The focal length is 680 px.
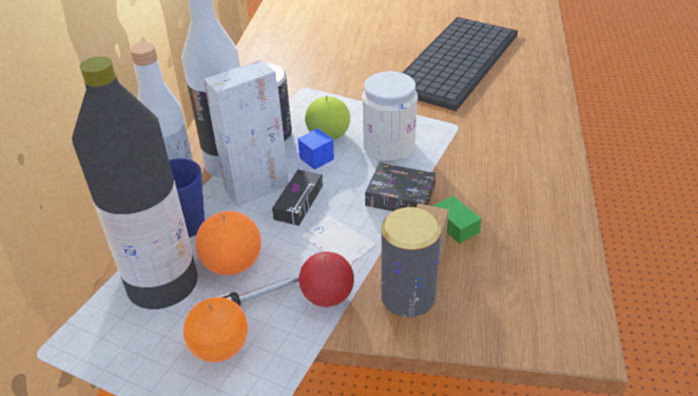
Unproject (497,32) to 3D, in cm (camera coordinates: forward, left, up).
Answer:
(129.7, -28.7, 32.0)

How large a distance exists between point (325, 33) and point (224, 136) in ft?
1.768

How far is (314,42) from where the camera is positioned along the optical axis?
1320 mm

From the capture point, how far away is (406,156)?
1038 millimetres

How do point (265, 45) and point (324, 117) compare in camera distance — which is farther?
point (265, 45)

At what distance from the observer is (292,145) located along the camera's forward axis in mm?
1069

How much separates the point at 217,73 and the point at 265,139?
0.108 metres

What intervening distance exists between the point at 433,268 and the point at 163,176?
312 millimetres

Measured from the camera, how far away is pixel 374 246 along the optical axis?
0.895 m

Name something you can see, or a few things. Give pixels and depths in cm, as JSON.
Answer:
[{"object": "box", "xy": [399, 187], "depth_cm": 94.2}, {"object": "card", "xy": [338, 239], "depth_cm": 90.6}, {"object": "keyboard", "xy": [458, 61], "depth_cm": 121.7}, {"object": "jar", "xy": [389, 115], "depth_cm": 96.9}]

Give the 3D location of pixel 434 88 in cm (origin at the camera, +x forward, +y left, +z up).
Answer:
(115.4, -14.7, 18.8)

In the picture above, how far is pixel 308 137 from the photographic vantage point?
3.339 feet

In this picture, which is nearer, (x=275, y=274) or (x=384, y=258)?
(x=384, y=258)

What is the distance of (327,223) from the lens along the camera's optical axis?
930mm

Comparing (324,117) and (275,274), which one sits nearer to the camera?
(275,274)

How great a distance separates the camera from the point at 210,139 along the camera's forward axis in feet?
3.179

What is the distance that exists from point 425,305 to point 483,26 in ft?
2.353

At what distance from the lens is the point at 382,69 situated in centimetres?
123.7
